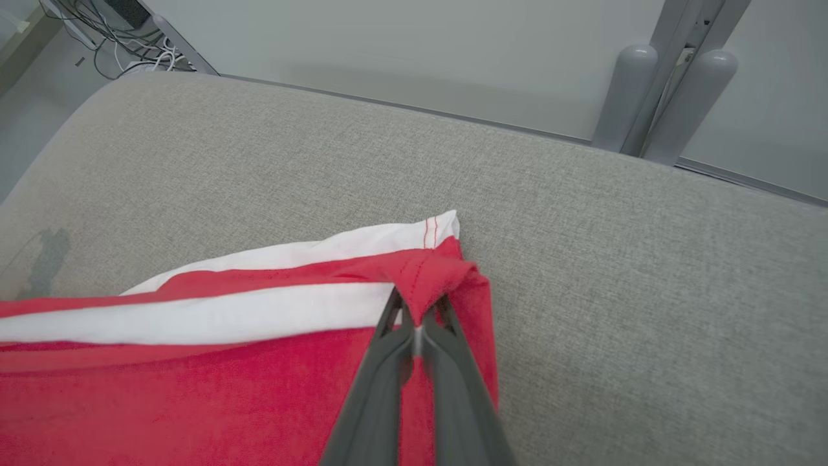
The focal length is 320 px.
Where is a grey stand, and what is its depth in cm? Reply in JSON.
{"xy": [636, 62], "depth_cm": 33.5}
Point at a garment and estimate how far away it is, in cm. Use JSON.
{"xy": [191, 371], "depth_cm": 16.2}
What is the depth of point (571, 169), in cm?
18.5
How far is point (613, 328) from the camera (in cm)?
15.3
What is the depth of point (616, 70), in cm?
35.4
